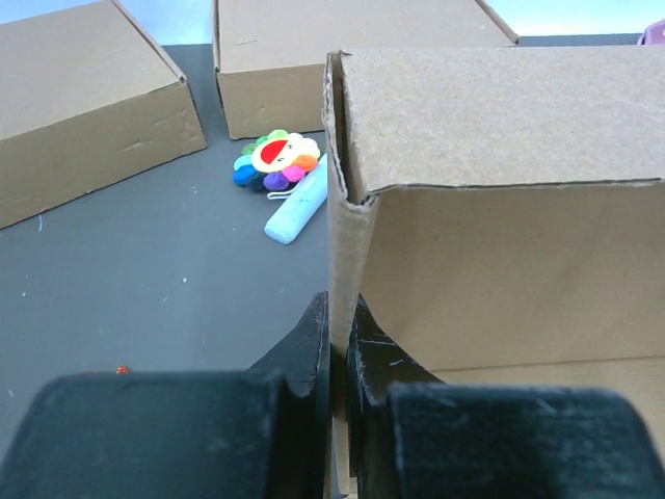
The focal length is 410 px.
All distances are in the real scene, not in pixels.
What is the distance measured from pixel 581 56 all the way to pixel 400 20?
0.313 m

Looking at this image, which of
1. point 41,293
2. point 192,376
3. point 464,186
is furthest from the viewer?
point 41,293

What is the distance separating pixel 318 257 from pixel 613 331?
0.178 m

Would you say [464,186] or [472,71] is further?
[472,71]

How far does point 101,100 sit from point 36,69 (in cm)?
7.8

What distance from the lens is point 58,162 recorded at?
293mm

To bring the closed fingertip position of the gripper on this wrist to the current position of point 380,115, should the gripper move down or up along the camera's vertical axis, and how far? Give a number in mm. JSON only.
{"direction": "up", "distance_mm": 47}

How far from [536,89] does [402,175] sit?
4.6 centimetres

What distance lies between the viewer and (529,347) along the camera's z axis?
0.210 m

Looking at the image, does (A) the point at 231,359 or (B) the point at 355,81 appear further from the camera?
(A) the point at 231,359

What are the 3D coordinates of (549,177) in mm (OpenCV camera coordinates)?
(38, -13, 73)

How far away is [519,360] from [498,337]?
29mm

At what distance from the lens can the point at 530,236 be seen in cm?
15.8

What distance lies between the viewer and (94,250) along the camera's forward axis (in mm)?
288

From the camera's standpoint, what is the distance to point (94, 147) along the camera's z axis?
301mm

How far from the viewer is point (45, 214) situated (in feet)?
1.009

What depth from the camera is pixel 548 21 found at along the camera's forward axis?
0.498 meters

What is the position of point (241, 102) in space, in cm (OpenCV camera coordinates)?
(-8.0, -12.3, 33.6)

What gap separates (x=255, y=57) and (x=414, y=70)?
273mm

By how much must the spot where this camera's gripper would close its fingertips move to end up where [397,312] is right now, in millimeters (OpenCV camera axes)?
(26, 9, 34)

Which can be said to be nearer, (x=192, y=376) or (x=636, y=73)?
(x=192, y=376)

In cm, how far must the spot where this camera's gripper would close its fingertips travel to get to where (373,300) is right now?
3.2

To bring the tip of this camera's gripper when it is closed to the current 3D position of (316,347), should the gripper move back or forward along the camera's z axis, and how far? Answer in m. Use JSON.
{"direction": "back", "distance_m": 0.056}

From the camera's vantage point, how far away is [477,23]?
36.9 centimetres

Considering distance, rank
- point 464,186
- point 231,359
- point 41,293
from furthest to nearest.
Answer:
point 41,293, point 231,359, point 464,186

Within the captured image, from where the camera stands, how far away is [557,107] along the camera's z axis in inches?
3.48

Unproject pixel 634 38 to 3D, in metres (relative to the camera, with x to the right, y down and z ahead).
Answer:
(0.358, -0.255, 0.486)
